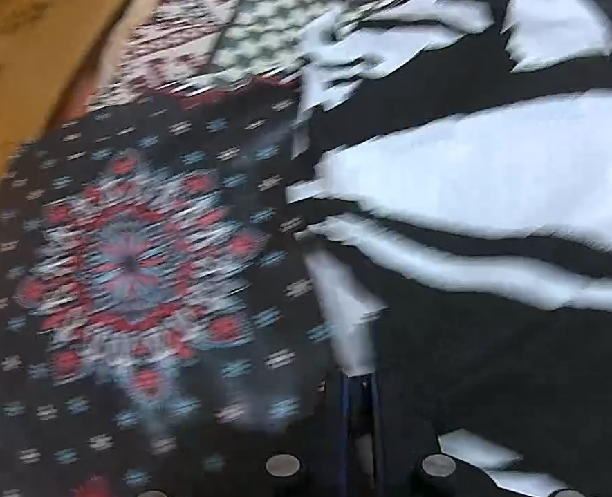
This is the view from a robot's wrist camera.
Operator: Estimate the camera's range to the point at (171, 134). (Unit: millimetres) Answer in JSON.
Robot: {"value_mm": 189}
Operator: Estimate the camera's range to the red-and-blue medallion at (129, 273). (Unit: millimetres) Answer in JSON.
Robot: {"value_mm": 157}
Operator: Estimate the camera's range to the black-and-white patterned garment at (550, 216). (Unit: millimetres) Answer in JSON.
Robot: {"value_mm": 127}
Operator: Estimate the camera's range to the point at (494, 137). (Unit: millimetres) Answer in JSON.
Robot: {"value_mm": 149}
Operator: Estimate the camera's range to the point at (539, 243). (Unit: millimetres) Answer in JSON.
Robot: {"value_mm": 123}
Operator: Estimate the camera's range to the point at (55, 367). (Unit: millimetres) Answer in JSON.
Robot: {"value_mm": 141}
